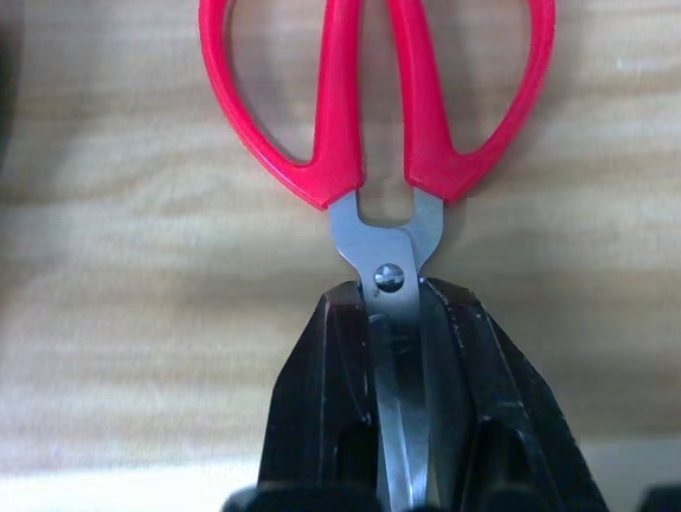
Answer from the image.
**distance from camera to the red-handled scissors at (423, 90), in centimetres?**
11.2 centimetres

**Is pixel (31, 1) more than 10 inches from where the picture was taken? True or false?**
False

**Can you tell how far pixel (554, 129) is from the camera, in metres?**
0.115 metres

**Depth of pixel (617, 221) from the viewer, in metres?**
0.110 metres

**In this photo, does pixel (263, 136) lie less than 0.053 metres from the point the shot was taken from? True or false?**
False

